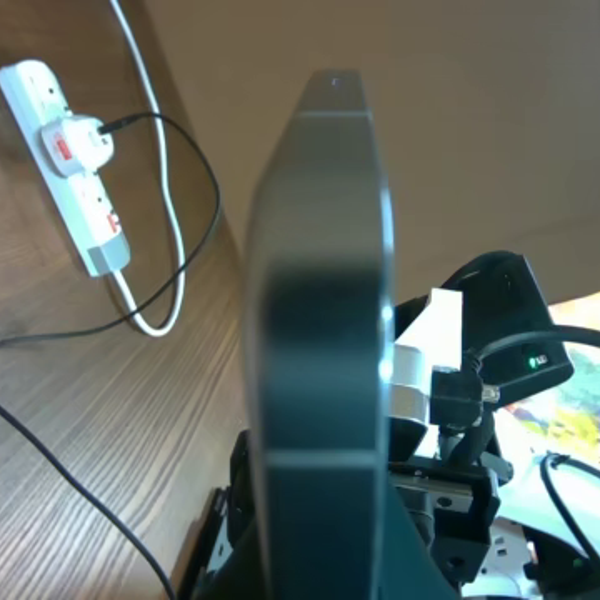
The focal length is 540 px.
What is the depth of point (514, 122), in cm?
85.4
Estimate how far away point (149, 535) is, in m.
0.54
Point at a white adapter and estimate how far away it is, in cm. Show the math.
Pixel: (52, 127)
Endpoints: (44, 176), (112, 144)
Apparent size = sqrt((112 - 44)^2 + (176 - 144)^2) = 75 px
Real size ≈ 6.8 cm
Distance from the camera = focal length * real size / apparent size = 540 * 6.8 / 75 = 49.0 cm
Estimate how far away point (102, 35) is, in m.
0.67
